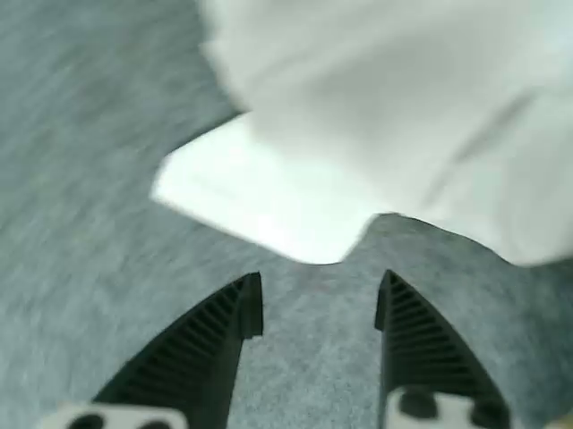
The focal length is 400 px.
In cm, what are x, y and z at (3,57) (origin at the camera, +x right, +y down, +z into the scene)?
(-14.5, -8.2, 20.7)

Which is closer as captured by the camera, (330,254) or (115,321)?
(330,254)

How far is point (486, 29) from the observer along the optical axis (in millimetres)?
176

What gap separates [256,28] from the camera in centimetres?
18.9

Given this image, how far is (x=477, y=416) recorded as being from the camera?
0.07 metres

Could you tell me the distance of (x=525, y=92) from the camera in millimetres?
181

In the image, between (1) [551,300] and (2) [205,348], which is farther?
(1) [551,300]

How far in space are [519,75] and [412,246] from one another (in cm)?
9.1

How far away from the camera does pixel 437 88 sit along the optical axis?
0.607 feet

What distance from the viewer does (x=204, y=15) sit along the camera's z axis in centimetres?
19.0

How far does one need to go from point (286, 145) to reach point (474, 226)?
101 millimetres

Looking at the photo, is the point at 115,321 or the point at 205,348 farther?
the point at 115,321

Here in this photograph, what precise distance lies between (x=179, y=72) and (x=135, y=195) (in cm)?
6.8

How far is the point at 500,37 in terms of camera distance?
17.7 cm

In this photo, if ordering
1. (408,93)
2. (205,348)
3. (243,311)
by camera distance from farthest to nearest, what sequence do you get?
(408,93) → (243,311) → (205,348)

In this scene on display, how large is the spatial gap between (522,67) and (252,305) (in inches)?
6.21

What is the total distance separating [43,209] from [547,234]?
0.26m

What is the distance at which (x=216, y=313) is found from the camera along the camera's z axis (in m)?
0.11

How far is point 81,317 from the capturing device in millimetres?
243

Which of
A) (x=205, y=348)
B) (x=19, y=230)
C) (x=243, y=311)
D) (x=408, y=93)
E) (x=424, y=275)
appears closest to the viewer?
(x=205, y=348)

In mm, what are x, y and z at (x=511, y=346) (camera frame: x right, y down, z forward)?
(120, 69, 215)

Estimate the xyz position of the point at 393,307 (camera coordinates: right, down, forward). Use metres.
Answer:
(0.030, 0.026, 0.112)

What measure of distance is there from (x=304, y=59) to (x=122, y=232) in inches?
5.27
